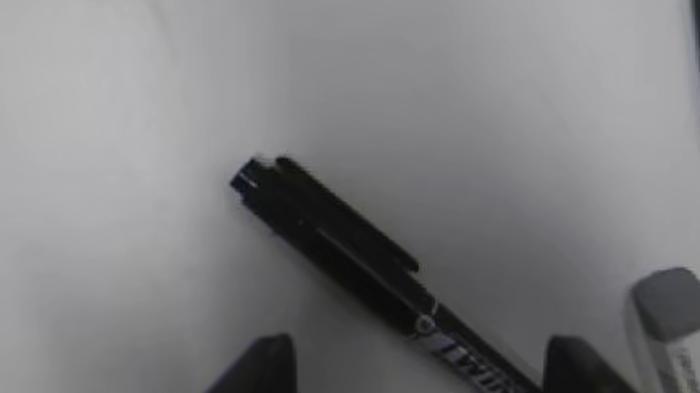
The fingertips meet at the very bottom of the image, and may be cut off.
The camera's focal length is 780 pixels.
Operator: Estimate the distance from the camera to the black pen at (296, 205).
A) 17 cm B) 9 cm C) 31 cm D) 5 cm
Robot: A)
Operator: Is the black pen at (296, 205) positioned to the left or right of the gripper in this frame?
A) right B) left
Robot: B)
